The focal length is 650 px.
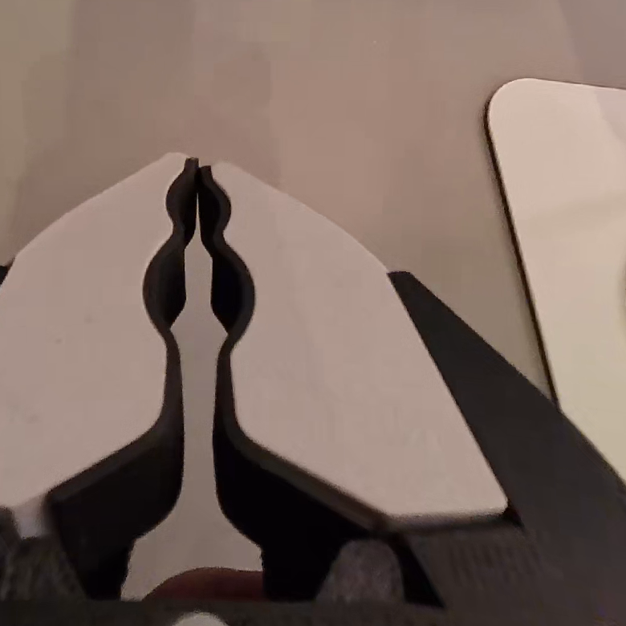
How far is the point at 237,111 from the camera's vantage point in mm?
245

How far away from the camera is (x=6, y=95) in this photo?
0.687 feet

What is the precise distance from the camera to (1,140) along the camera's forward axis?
8.06 inches

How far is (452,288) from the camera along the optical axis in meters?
0.26

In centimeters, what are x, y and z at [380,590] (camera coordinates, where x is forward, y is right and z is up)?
(6.5, 0.5, -2.4)

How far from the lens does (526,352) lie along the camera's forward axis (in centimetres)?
26.4

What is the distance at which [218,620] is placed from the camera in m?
0.06

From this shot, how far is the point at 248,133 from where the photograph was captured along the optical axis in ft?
0.80

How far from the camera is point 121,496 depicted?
0.234 ft

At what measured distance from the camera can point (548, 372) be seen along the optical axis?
0.872ft
